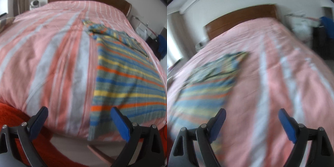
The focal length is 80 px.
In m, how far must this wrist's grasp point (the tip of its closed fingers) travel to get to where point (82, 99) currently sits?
0.011

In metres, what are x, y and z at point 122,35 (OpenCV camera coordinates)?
(0.233, -0.282, 0.361)

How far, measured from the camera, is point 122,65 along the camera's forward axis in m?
0.184

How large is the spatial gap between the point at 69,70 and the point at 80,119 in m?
0.089

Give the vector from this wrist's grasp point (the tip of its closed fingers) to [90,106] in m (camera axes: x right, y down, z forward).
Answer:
(0.020, 0.001, 0.002)

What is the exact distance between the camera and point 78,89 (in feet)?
0.443

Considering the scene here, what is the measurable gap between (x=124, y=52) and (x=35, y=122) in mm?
290

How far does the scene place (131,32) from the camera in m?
0.553

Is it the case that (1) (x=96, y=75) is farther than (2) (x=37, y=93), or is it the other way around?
(1) (x=96, y=75)

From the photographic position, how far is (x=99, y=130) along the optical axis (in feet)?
0.402

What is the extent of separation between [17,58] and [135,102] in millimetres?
284

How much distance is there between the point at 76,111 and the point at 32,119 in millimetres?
72

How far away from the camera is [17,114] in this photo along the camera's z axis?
9.2 centimetres

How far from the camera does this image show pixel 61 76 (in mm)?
136

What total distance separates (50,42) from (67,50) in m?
0.057

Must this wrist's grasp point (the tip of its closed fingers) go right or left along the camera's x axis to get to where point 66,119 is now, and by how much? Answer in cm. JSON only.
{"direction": "left", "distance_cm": 2.0}

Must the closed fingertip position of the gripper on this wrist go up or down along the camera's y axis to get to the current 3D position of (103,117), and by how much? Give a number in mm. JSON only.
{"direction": "down", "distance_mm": 22}

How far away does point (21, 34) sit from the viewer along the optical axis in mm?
172

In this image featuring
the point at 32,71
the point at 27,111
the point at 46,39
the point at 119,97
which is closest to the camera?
the point at 27,111

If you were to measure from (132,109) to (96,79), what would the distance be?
10.8cm

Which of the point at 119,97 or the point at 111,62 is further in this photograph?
the point at 111,62

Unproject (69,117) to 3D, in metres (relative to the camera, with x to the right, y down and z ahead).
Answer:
(-0.023, 0.056, 0.119)

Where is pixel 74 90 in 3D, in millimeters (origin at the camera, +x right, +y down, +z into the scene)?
(-15, 11, 134)

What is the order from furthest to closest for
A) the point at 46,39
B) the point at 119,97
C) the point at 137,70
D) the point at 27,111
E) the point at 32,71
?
the point at 137,70 > the point at 46,39 > the point at 119,97 > the point at 32,71 > the point at 27,111

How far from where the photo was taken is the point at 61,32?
20.7 cm

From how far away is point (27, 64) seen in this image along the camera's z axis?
0.126 metres

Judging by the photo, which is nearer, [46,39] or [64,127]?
[64,127]
